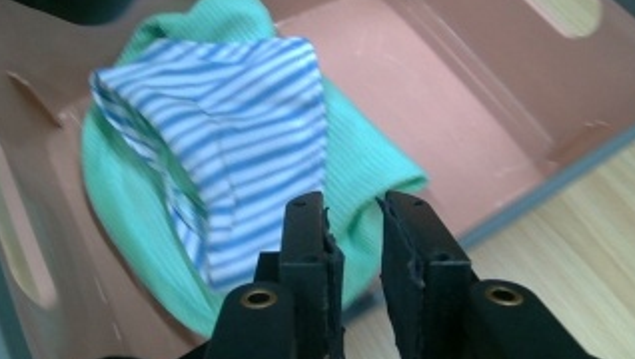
- further back: the surface at <604, 158> or the surface at <138, 342>: The surface at <138, 342>.
- closest between the surface at <632, 180> and the surface at <522, 212>: The surface at <522, 212>.
- the surface at <252, 210> observed depth: 0.194 m.
